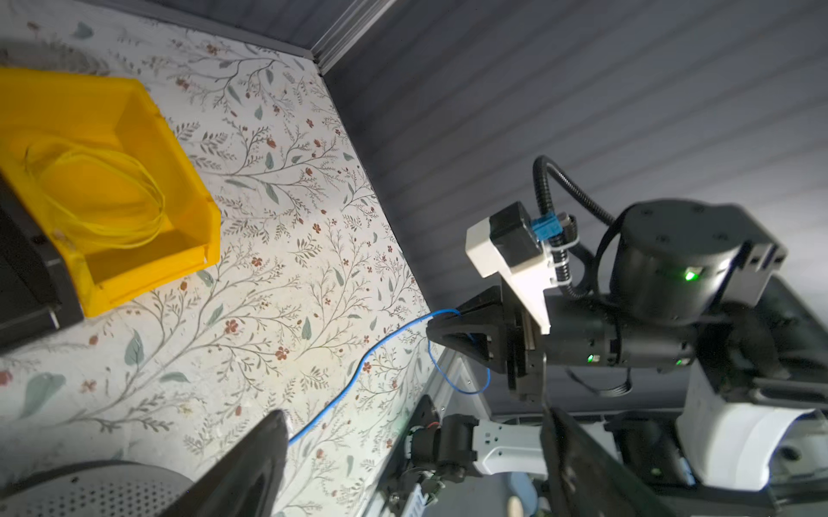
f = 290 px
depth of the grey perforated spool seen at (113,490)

About 21.2 cm.

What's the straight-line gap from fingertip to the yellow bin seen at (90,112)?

About 40.8 cm.

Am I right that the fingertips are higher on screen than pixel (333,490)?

Yes.

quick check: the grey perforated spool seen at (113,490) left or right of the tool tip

Left.

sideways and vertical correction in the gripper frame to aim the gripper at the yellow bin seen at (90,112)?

Left: 30.9 cm, up: 8.1 cm.

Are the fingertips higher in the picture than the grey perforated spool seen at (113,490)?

Yes.

